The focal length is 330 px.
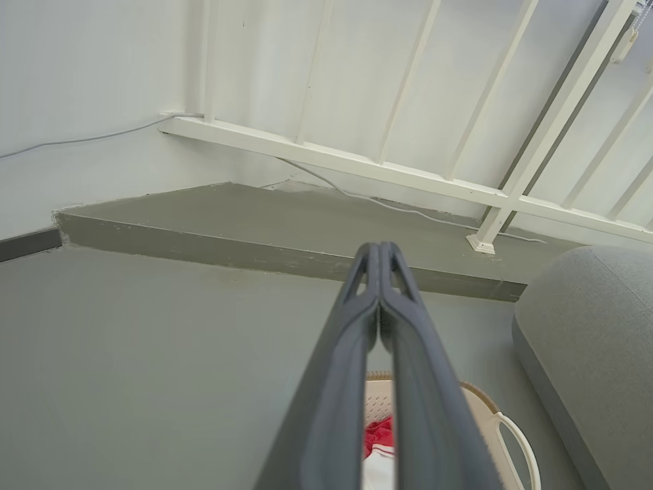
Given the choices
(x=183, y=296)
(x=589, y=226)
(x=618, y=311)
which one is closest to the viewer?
(x=618, y=311)

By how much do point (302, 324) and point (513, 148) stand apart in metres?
0.865

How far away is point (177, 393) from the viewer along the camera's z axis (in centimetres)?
50.7

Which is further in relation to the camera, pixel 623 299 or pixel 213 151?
pixel 213 151

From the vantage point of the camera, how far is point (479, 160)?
1.008 meters

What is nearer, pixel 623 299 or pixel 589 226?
pixel 623 299

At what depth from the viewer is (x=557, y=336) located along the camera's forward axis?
54.3 cm

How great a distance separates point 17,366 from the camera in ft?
1.591

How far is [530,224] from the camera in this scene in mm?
1082

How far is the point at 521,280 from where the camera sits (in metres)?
0.835

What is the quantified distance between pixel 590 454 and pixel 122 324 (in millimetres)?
770

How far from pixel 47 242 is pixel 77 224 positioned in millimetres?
63

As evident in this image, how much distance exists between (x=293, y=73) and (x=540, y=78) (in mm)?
701

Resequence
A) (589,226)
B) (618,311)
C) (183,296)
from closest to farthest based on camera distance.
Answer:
(618,311), (183,296), (589,226)

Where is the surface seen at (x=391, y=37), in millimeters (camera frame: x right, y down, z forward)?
(163, -529, 802)

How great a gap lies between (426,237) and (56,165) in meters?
0.802

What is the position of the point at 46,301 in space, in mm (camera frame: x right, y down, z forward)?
(-457, 92, 575)

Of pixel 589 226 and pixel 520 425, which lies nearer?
pixel 520 425

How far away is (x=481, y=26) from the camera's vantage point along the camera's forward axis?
78.2 cm

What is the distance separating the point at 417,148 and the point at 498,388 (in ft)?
2.248

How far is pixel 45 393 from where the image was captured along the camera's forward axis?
1.531 feet

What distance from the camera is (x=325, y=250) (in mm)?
740

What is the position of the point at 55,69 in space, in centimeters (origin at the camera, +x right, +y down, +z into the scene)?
(-40.7, -26.4, 50.8)
